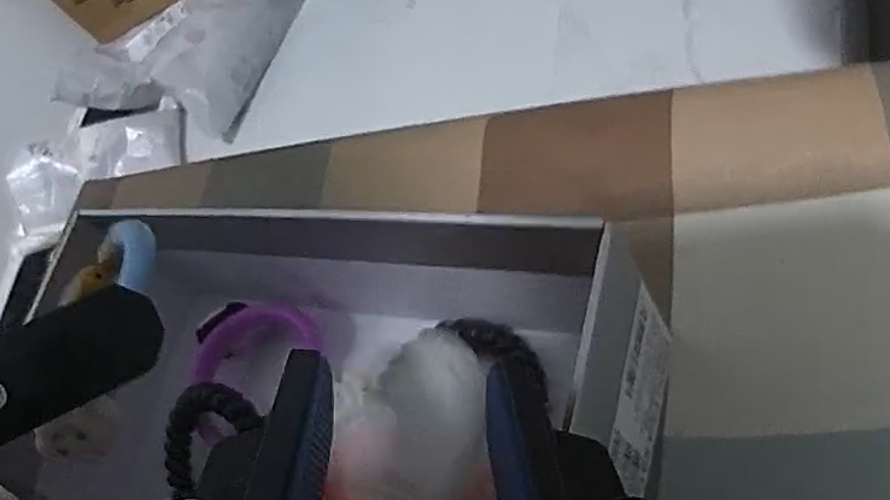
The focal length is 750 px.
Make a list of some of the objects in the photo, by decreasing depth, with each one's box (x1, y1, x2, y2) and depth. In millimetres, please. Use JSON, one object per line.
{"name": "white plastic bag", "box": [53, 25, 162, 111], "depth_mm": 1072}
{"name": "white plastic bag", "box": [6, 107, 183, 237], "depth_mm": 1005}
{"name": "purple hair tie", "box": [188, 304, 327, 383], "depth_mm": 232}

